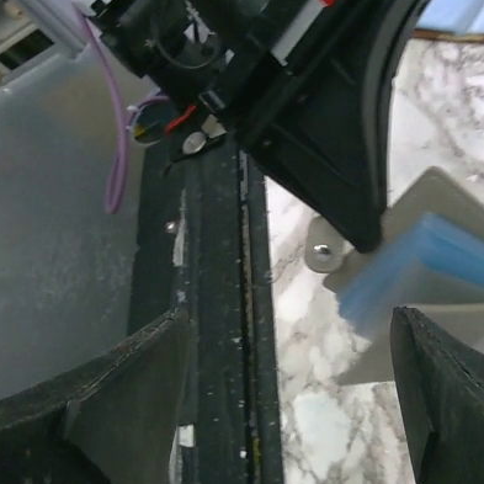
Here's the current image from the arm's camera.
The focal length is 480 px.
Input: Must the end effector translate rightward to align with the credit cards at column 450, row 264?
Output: Yes
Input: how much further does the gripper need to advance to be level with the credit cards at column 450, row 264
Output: Approximately 1.9 inches
